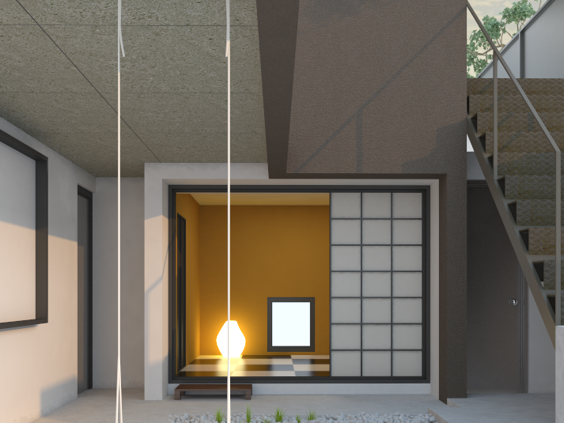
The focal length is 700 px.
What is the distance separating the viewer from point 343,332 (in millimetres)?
6822

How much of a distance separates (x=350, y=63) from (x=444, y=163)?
1.20 m

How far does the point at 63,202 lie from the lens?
20.4ft

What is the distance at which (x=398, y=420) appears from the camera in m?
5.20

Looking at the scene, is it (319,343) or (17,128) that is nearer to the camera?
(17,128)

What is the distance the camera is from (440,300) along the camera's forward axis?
6347 mm

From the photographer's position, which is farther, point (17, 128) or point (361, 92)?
point (361, 92)

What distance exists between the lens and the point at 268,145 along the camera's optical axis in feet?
16.7

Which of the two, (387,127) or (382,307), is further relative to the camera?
(382,307)

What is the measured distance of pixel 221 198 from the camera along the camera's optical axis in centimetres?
905

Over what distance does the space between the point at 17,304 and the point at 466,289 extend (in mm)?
3699

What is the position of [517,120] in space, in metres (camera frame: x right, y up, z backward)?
(2.00, 0.76, -6.04)

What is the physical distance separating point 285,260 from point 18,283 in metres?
4.99

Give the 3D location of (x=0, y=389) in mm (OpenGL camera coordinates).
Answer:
(-1912, -1204, -4643)

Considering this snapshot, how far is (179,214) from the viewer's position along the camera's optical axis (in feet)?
25.0

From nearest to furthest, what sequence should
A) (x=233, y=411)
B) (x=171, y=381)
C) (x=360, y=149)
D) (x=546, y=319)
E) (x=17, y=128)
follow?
1. (x=546, y=319)
2. (x=17, y=128)
3. (x=233, y=411)
4. (x=360, y=149)
5. (x=171, y=381)

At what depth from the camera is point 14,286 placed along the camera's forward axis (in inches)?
194

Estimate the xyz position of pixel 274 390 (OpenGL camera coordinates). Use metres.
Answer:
(-0.08, -1.73, -6.65)

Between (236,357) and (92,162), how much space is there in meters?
3.65

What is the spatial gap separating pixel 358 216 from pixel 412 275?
2.61 feet

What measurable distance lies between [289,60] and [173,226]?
3896mm

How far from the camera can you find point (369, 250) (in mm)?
6919

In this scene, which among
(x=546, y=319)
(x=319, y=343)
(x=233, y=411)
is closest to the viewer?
(x=546, y=319)
